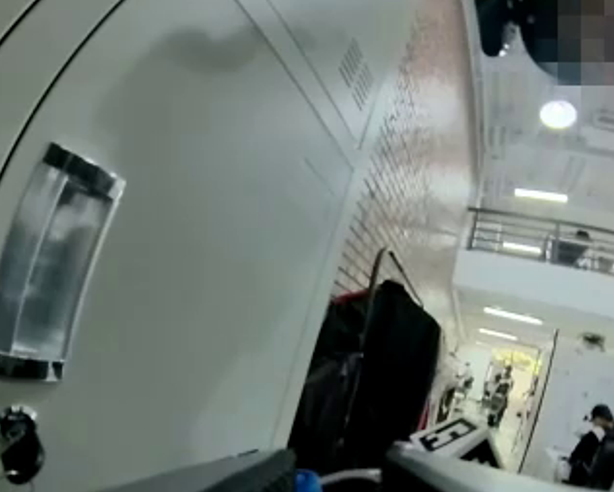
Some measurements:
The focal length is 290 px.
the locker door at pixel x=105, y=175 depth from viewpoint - 5.2 inches
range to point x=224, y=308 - 8.0 inches
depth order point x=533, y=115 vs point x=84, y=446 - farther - point x=533, y=115
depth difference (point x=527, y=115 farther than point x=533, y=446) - 54.4 inches
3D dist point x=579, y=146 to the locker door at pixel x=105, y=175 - 211.7 inches
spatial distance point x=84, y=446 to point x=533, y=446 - 154.3 inches
